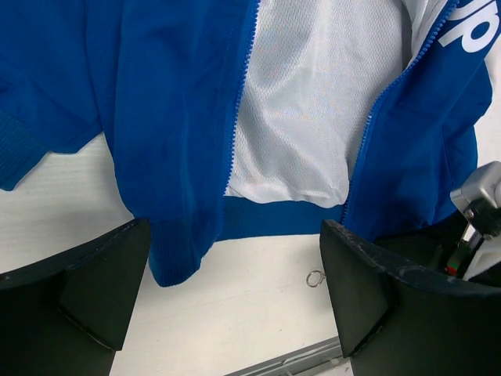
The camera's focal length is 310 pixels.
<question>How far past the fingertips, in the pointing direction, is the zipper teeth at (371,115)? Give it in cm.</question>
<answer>16.2 cm</answer>
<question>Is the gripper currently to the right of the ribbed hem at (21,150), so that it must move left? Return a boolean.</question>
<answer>true</answer>
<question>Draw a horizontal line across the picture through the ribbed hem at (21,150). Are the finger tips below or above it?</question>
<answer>below</answer>
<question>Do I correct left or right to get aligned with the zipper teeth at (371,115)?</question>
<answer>right</answer>
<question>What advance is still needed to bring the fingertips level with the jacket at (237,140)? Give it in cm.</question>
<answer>11.2 cm</answer>
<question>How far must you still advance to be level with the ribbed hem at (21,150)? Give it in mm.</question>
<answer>50 mm</answer>
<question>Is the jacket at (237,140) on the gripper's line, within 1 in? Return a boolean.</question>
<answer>false</answer>
